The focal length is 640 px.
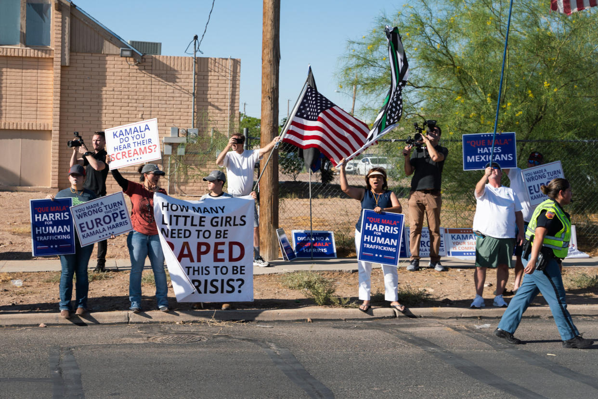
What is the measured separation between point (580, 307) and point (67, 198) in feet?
22.3

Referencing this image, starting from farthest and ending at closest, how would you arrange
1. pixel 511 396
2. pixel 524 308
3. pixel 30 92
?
pixel 30 92 → pixel 524 308 → pixel 511 396

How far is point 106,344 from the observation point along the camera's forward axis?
6523 millimetres

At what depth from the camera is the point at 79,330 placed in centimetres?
716

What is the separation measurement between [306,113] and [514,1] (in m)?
7.08

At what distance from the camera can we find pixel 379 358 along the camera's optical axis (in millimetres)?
6211

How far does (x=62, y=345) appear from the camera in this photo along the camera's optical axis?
254 inches

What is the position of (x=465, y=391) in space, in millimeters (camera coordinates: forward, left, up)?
(5246, -1372, -1573)

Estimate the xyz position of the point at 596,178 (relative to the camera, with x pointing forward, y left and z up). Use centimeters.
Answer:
(1312, -612, 44)

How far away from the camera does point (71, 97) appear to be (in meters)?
21.9

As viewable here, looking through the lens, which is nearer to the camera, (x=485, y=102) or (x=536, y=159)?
(x=536, y=159)

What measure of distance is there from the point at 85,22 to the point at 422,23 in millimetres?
13052

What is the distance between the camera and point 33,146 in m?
22.0

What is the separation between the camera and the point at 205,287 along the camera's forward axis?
25.9 ft

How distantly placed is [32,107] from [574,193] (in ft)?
57.5

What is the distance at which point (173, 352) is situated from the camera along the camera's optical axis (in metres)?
6.27

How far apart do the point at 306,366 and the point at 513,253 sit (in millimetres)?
4561

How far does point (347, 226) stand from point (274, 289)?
7289mm

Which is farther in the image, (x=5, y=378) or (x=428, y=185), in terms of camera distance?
(x=428, y=185)

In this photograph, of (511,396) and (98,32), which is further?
(98,32)

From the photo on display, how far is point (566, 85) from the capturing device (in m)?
12.9

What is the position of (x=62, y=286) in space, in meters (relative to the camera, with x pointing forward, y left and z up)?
(7.43, 2.75, -1.01)

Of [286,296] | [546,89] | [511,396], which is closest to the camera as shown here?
[511,396]
